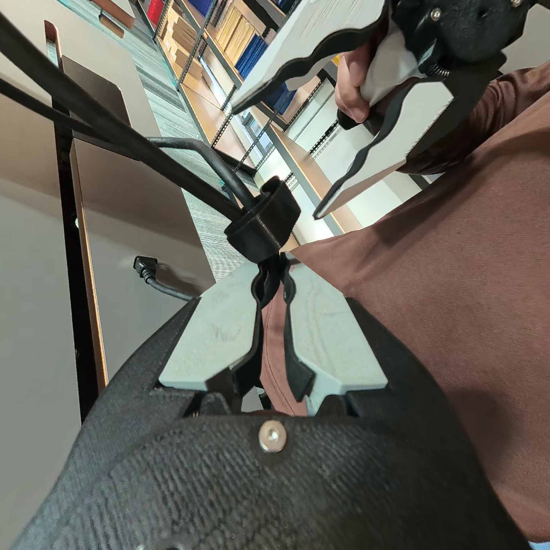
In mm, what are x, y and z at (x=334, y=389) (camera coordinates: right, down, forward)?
(16, 32, 64)

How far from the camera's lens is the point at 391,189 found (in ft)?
5.45

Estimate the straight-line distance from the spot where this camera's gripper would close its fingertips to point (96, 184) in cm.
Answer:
32.1

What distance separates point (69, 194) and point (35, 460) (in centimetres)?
29.9

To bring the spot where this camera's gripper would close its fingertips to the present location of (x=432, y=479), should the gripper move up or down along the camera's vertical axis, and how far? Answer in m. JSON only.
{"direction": "down", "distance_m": 0.054}

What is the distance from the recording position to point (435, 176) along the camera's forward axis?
1.29 m

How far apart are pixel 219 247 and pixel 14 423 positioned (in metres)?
1.44

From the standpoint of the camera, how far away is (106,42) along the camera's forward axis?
0.59 meters

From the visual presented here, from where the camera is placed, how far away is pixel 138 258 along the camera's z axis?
27.8 cm

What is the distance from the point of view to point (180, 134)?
6.947 feet

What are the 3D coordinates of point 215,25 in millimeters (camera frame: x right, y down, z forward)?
(-845, -3535, 3264)

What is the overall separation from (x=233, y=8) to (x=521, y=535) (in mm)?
3489

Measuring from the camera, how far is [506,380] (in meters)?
0.15

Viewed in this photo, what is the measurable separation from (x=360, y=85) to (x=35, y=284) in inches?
12.94

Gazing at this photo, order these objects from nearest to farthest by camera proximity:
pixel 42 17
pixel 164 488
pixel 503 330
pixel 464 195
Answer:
pixel 164 488
pixel 503 330
pixel 464 195
pixel 42 17

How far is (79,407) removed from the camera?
0.19 metres

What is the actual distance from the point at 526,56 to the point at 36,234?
2.03m

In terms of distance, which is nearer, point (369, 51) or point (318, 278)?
point (318, 278)

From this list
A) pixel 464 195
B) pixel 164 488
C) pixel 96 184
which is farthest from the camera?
pixel 96 184

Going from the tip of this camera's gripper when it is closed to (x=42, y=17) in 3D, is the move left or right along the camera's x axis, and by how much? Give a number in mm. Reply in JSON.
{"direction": "left", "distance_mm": 466}

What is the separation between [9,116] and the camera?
291 mm

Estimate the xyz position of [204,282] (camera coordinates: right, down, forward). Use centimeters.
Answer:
(-10.8, 1.1, 35.2)

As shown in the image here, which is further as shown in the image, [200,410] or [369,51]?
[369,51]

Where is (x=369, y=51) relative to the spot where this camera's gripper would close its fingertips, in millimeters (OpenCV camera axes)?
(65, -138, 6)

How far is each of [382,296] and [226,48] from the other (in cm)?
317.6

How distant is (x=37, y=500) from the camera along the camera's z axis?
0.15m

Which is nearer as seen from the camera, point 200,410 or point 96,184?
point 200,410
